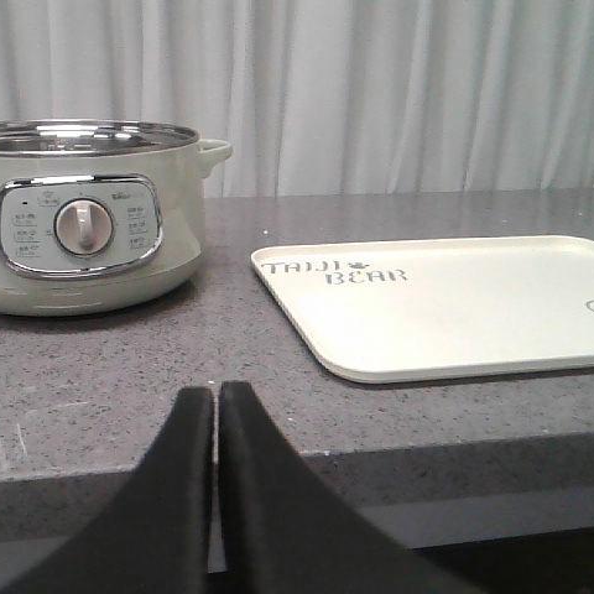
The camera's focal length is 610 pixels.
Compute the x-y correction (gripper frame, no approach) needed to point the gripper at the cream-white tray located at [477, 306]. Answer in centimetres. To center the cream-white tray located at [477, 306] on the tool axis, the gripper moves 22.7 cm right and 14.2 cm down.
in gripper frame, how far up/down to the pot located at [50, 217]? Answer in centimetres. The up/down offset of the pot located at [50, 217] from the tool axis, in the tool frame, is 5.0 cm down.
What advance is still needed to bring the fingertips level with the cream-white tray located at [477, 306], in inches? 14.1 in ahead.
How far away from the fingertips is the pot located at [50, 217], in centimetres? Estimated at 33.5 cm.
